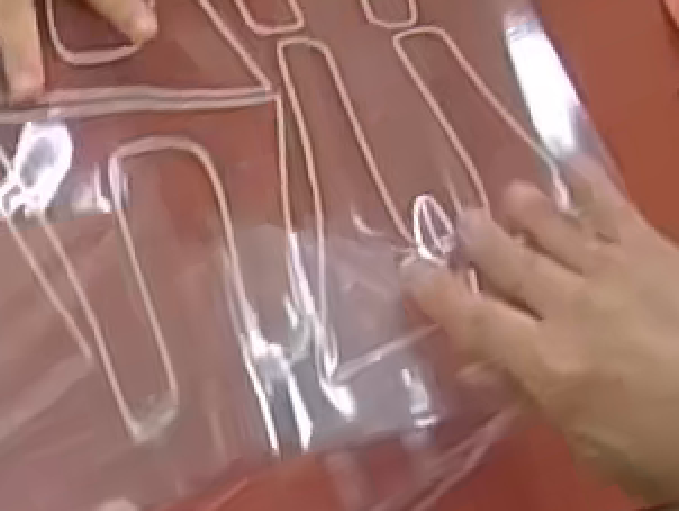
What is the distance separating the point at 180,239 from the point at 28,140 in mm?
81

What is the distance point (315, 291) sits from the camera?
46.8 cm

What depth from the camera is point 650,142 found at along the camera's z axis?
0.575 metres

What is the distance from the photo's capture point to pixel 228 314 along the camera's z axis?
0.462 m

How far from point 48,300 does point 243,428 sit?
9.5 cm

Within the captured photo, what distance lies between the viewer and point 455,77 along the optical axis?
1.734ft

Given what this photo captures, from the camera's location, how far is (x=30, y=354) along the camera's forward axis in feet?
1.540

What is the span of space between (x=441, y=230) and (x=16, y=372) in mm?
160

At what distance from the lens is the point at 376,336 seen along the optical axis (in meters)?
0.457

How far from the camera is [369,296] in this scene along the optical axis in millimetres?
468

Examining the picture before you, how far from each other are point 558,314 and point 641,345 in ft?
0.106

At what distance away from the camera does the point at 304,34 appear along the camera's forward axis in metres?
0.547

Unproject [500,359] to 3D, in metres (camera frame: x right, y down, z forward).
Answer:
(0.051, 0.033, 0.417)

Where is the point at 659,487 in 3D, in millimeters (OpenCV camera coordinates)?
(100, 72, 409)

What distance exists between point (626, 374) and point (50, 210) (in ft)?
0.737

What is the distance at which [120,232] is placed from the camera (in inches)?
19.12

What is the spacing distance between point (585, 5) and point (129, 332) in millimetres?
277

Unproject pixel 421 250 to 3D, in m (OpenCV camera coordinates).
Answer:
(0.030, -0.002, 0.483)
